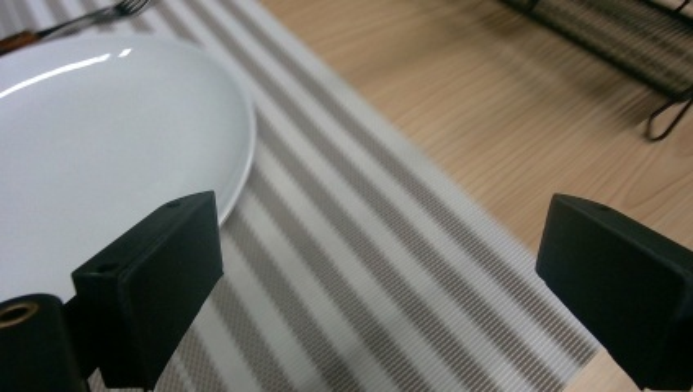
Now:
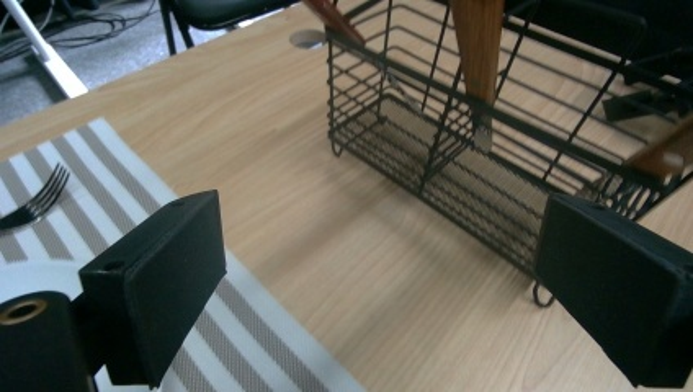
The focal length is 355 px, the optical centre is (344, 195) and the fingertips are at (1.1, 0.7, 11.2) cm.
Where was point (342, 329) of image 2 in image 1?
[432, 130]
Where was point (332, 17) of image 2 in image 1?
out of view
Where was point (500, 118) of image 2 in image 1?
out of view
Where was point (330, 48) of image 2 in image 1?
out of view
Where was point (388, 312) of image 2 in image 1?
[481, 124]
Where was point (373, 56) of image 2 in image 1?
out of view
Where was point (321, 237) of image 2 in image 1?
[412, 56]
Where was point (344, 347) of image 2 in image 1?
[433, 144]
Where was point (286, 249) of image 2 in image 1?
[377, 61]
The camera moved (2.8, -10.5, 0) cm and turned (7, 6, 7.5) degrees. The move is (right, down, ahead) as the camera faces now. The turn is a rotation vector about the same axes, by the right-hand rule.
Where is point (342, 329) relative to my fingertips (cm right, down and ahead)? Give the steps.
Same point in image 1: (432, 130)
Lens distortion: small
With the camera's turn undone = (432, 130) rotated by (-7, -6, -7.5) degrees = (386, 167)
Shift in y = 167 - 329 = -162 px
Pixels from centre = 167 - 195 = -28 px
Depth = (focal length × move down - pixels from centre × move ahead) / shift = (355 × (-10.5) - (-28) × 0) / (-162) = (-3727.5 - 0) / (-162) = -3727.5 / (-162) = 23.0 cm
Right of the camera = (x - centre x) × depth / focal length = (342 - 344) × 23.0 / 355 = -0.1 cm
Down from the camera = (y - centre y) × depth / focal length = (329 - 195) × 23.0 / 355 = 8.7 cm
Offset = (right, down, depth) - fingertips = (-0.1, 8.7, 23.0) - (1.1, 0.7, 11.2) = (-1.2, 8.0, 11.8) cm
Between the fingers? no
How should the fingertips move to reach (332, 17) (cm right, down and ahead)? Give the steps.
Same point in image 1: out of view, so can't triangulate
Depth ≈ 21.0 cm
Right of the camera = (x - centre x) × depth / focal length = (332 - 344) × 21.0 / 355 = -0.7 cm
Down from the camera = (y - centre y) × depth / focal length = (17 - 195) × 21.0 / 355 = -10.5 cm
Offset = (right, down, depth) - fingertips = (-0.7, -10.5, 21.0) - (1.1, 0.7, 11.2) = (-1.8, -11.2, 9.8) cm
Between the fingers? no
